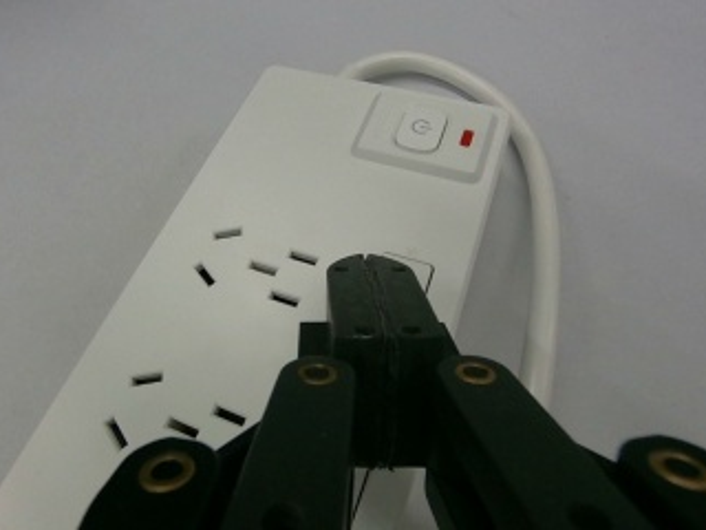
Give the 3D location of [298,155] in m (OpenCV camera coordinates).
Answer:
(-0.017, -0.033, 0.145)

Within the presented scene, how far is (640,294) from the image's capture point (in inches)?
5.73

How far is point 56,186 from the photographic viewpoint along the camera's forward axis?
177 millimetres

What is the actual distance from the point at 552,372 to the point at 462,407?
3.13 inches

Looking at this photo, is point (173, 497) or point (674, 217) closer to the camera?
point (173, 497)

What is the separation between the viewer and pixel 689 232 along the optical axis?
15.5 cm

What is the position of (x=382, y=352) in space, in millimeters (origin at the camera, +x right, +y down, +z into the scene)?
(5, 14, 75)

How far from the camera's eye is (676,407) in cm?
13.0

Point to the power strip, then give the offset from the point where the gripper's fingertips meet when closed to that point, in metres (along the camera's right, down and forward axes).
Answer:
[298,221], offset (-0.017, -0.018, 0.020)

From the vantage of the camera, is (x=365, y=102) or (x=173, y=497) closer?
(x=173, y=497)

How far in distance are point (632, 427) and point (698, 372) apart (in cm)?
2.5

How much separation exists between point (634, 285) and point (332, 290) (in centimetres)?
10.5

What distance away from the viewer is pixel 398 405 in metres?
0.076

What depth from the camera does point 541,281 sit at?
0.133 meters

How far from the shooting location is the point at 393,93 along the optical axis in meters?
0.155

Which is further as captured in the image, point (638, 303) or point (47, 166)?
point (47, 166)

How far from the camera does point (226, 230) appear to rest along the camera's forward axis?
0.133 metres

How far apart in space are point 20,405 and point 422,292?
12.5cm
